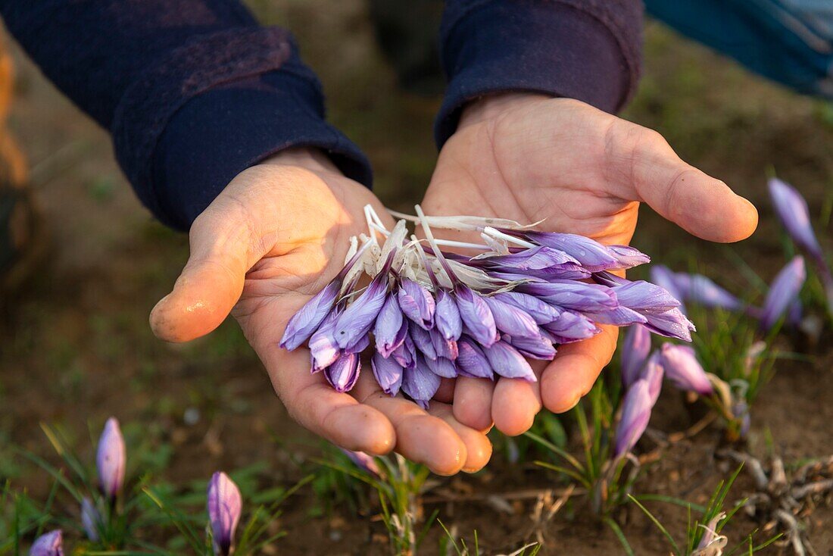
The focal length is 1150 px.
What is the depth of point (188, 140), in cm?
55.8
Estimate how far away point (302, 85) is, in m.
0.605
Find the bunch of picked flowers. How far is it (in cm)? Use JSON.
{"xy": [471, 301], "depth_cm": 45.6}
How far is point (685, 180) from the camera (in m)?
0.436
